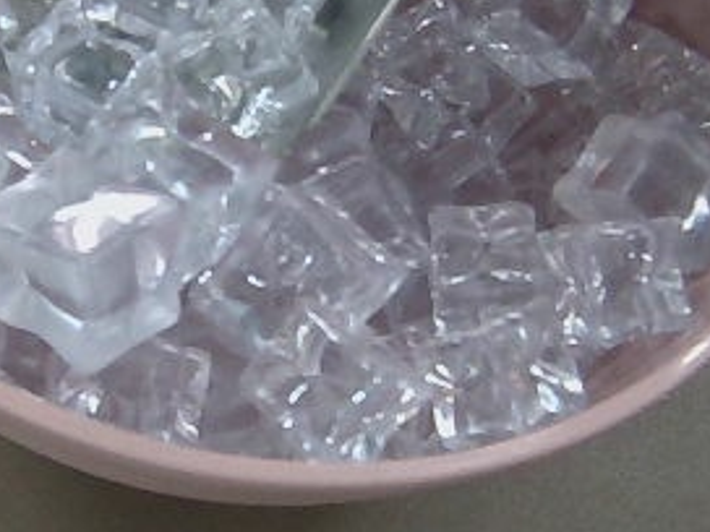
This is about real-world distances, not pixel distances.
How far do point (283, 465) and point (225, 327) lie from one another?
1.79 inches

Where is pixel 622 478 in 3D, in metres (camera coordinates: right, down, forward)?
(0.061, 0.049, 0.291)

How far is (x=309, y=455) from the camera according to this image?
208 millimetres

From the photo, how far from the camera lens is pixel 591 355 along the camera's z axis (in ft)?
0.761

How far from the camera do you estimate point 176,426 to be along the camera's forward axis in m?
0.203

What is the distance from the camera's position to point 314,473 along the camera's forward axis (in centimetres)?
17.3

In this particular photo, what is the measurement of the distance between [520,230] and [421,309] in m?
0.025

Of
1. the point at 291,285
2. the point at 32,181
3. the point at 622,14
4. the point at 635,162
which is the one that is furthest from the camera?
the point at 622,14

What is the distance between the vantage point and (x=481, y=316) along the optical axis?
0.753ft

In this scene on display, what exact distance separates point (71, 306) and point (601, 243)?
10.3cm

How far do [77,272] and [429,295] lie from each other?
0.226ft

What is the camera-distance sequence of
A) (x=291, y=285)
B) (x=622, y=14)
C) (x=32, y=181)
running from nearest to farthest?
(x=32, y=181)
(x=291, y=285)
(x=622, y=14)

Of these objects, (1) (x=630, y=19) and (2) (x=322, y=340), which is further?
(1) (x=630, y=19)

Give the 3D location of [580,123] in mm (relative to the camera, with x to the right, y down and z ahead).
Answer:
(46, -29, 258)

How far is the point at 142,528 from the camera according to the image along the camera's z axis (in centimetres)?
25.6

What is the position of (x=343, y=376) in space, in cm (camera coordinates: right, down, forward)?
(-0.2, 2.0, 21.7)

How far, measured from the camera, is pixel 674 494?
29.3 cm

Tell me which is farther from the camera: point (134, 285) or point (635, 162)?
point (635, 162)

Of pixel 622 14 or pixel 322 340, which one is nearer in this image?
pixel 322 340

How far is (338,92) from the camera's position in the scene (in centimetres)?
23.1

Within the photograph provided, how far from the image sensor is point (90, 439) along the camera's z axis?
0.539ft

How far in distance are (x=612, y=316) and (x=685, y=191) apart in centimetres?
2.9

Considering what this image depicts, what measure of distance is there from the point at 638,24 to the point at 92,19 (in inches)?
4.76
